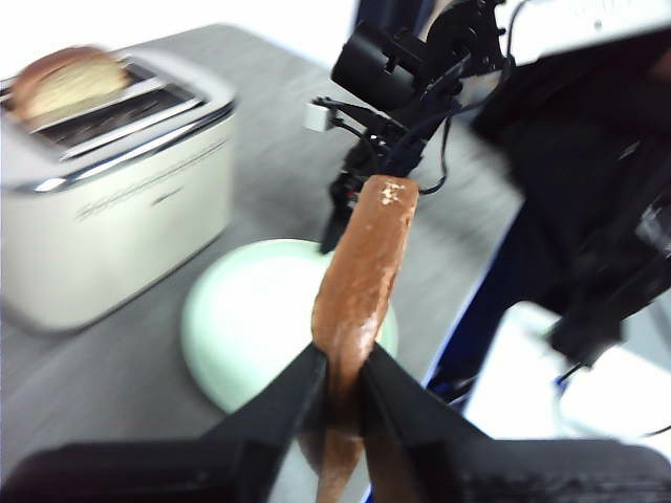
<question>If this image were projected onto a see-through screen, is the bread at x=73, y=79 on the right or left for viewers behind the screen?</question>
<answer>right</answer>
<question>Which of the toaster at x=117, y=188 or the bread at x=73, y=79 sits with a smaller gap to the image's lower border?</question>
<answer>the toaster</answer>
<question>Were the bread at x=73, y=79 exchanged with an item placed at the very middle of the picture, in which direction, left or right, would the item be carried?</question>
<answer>left</answer>
